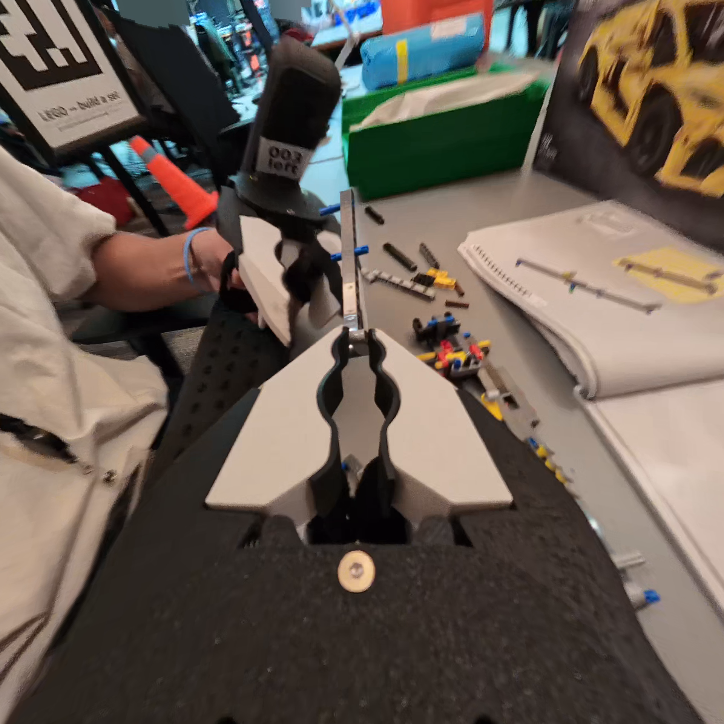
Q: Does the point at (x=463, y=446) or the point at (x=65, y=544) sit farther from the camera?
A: point at (x=65, y=544)
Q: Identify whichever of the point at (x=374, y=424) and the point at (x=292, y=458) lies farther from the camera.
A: point at (x=374, y=424)
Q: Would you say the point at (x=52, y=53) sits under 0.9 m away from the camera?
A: Yes
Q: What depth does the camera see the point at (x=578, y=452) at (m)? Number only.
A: 0.207
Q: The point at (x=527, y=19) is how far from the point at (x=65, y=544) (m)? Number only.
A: 1.925
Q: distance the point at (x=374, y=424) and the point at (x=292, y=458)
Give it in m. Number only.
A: 0.178
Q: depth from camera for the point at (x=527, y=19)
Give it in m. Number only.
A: 1.165
